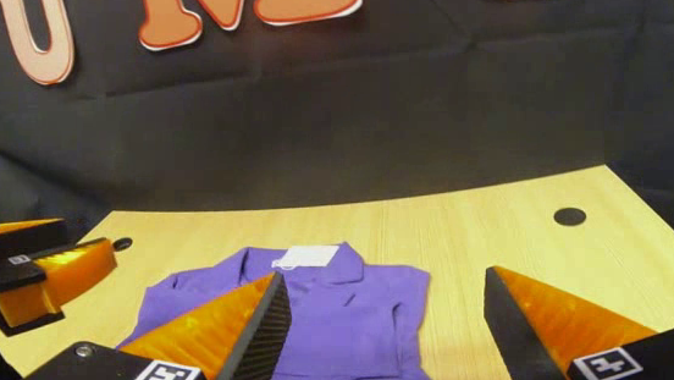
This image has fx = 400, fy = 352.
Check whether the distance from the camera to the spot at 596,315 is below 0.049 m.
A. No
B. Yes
A. No
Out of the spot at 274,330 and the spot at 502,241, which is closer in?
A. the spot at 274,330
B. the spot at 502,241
A. the spot at 274,330
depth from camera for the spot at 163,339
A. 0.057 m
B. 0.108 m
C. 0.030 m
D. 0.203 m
B. 0.108 m
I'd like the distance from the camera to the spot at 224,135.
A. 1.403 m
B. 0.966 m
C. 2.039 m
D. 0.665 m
D. 0.665 m
